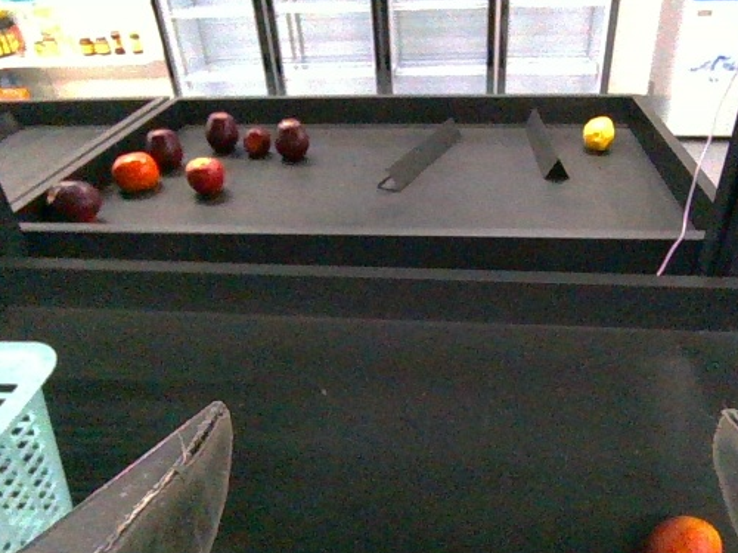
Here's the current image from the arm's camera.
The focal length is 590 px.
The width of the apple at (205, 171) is 7 centimetres.
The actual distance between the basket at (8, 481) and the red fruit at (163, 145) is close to 92 centimetres.
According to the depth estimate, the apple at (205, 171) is 109 centimetres from the camera.
